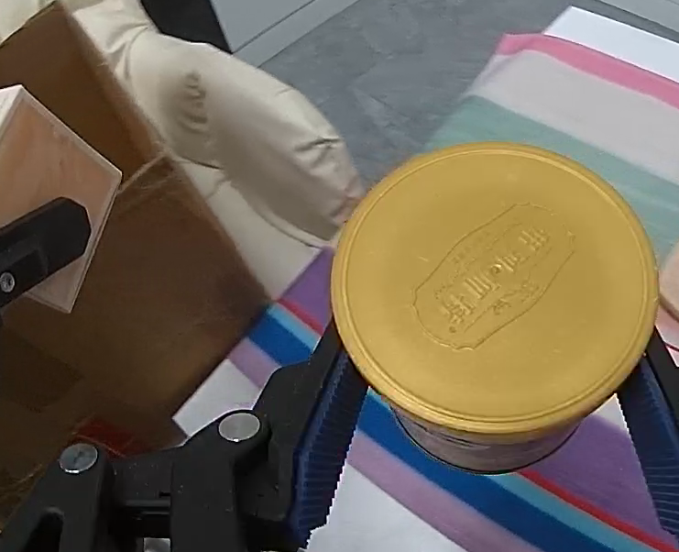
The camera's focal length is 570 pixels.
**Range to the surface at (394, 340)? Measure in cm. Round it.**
Roughly 9 cm.

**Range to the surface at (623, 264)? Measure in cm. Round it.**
Roughly 8 cm.

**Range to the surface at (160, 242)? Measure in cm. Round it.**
Roughly 31 cm.

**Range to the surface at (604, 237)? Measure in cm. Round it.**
Roughly 9 cm.

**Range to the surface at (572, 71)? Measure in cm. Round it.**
Roughly 46 cm.

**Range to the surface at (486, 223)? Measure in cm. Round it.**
Roughly 10 cm.

